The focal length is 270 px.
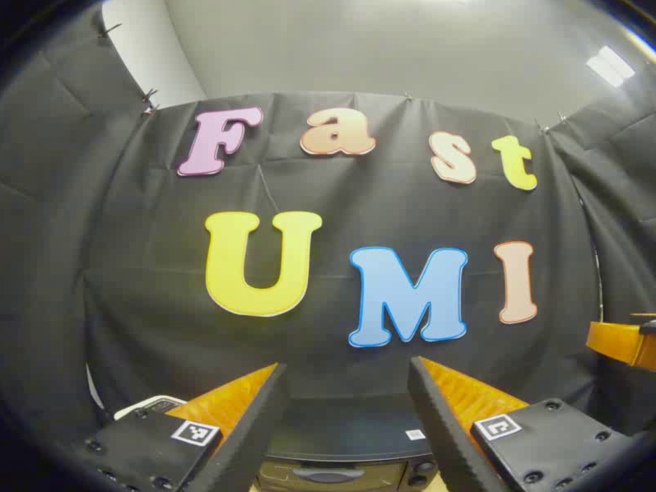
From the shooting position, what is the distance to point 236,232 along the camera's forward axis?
737 mm

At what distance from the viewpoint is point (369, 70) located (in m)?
1.749

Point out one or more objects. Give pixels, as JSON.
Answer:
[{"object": "electric oven", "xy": [343, 464]}]

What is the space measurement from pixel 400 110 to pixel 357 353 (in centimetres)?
98.4

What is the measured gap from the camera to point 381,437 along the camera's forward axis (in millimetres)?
366

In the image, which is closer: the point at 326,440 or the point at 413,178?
the point at 326,440

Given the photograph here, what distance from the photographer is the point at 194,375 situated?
620 millimetres

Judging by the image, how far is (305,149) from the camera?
827 millimetres

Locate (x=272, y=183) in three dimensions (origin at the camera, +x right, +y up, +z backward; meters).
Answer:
(-0.177, 0.221, -0.793)

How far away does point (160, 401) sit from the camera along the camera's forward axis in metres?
0.457

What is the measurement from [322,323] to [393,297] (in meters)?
0.212

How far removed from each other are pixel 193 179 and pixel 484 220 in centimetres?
100.4

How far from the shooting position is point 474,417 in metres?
0.082

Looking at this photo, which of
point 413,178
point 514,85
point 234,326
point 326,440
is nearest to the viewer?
point 326,440

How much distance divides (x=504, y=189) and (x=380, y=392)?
2.950 ft

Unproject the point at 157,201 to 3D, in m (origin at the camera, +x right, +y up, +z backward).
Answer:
(-0.590, 0.172, -0.761)

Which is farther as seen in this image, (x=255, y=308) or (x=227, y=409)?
(x=255, y=308)

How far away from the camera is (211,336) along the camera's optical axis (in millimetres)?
655
